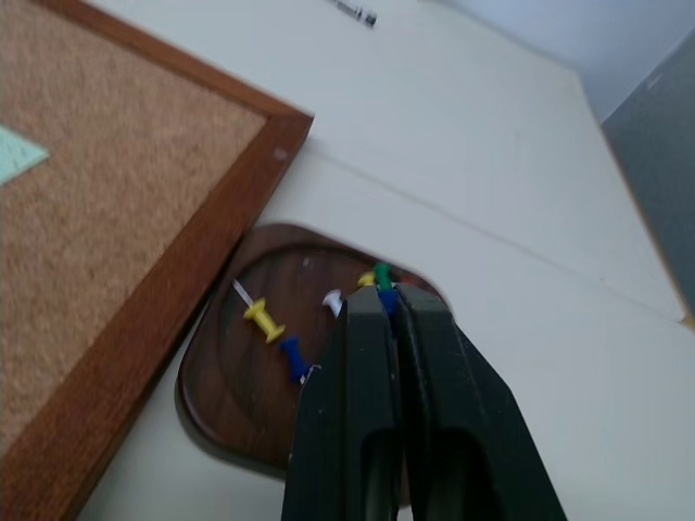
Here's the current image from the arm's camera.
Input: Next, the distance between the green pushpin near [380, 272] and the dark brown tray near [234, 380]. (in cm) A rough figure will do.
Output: 7
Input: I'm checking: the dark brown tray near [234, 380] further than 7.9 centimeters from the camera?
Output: Yes.
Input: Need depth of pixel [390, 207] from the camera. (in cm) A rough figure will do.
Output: 22
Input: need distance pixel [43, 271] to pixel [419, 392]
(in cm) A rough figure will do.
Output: 12
